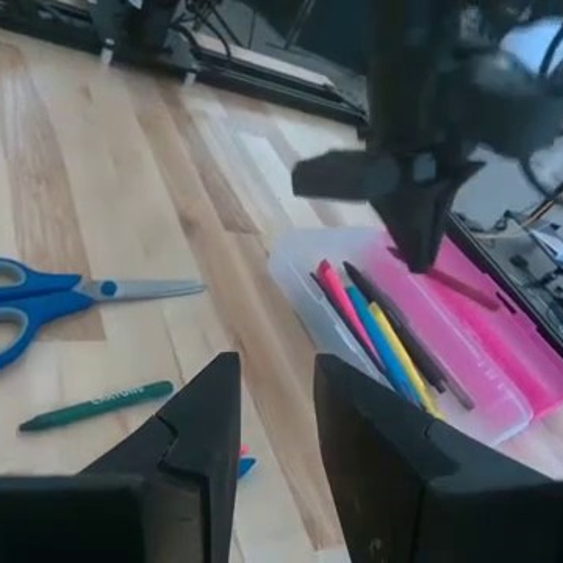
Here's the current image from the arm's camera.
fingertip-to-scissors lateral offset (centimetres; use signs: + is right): -12.3
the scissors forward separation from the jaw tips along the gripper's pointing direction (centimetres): 18.6
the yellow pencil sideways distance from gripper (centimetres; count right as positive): 11.4
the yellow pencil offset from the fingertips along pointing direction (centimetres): 30.5
